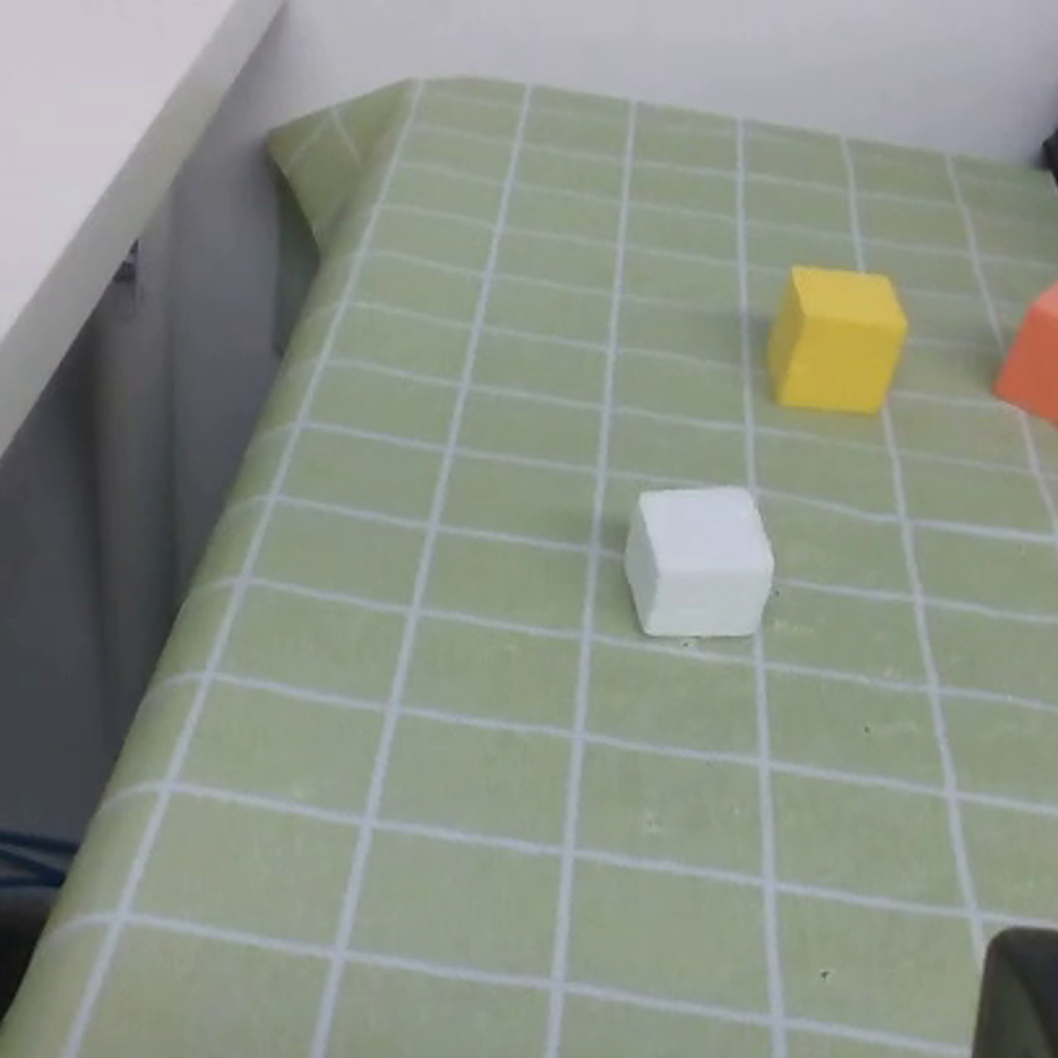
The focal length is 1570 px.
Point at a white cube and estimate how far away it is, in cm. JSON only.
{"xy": [697, 548], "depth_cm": 44.4}
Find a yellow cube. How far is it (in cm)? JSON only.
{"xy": [837, 340], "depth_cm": 54.9}
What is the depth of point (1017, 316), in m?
0.65
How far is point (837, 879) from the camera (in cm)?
39.0
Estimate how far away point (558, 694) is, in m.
0.43
